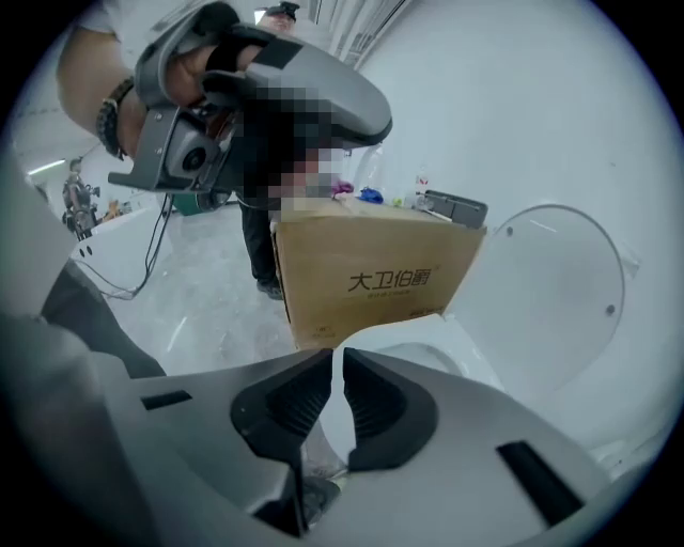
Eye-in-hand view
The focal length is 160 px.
(1) Could you figure out which of point x=223, y=343 and point x=222, y=155 is farther away?
1. point x=223, y=343
2. point x=222, y=155
Solution: 1
(2) How far is point x=212, y=328 from point x=300, y=133?
1. 107.1 centimeters
2. 263.0 centimeters
3. 68.3 centimeters
4. 167.8 centimeters
Solution: 1
(3) Measure the straight-line distance from point x=473, y=246 to point x=296, y=301.
1. 126.8 centimeters
2. 75.5 centimeters
Solution: 2
(4) Which is closest to the camera between point x=473, y=246 and point x=212, y=328?
1. point x=473, y=246
2. point x=212, y=328
Solution: 1
(5) Please report the distance between the lens and point x=367, y=335.
1. 74.2 centimeters
2. 147.0 centimeters
3. 37.4 centimeters
Solution: 3
(6) Judging by depth only, is point x=300, y=133 nearer to the viewer than point x=296, y=301?
1. No
2. Yes
Solution: 2
